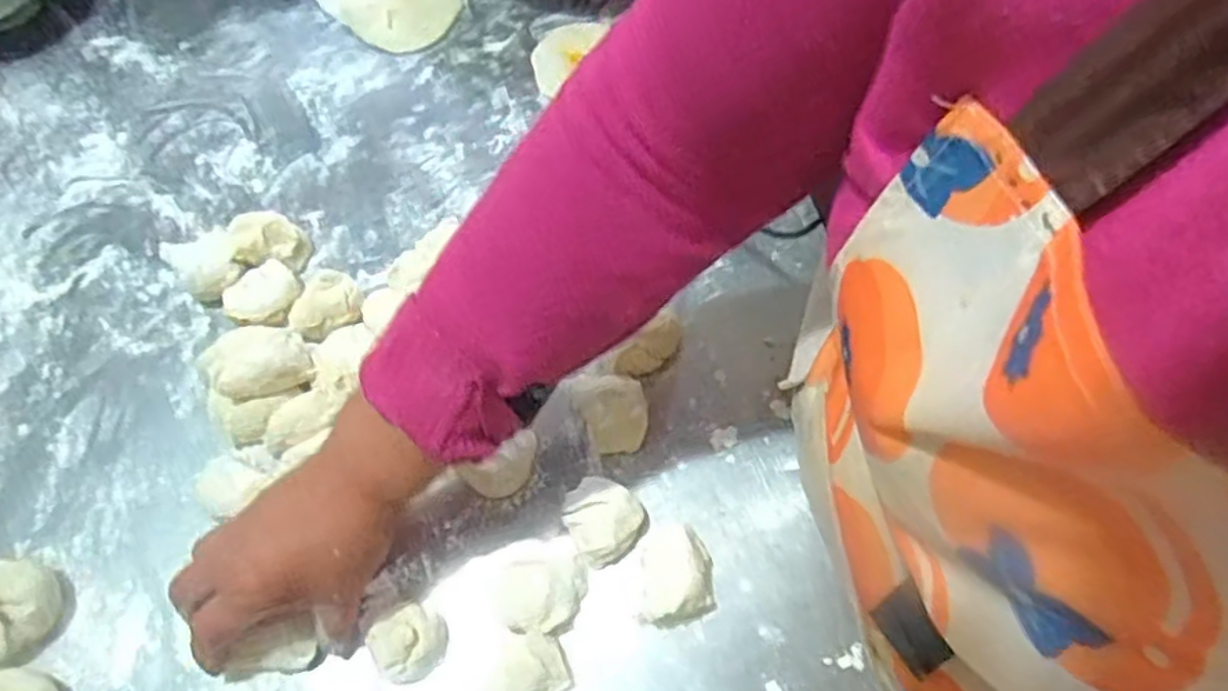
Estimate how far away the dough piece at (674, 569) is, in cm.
49.3
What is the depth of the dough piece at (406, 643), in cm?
47.7
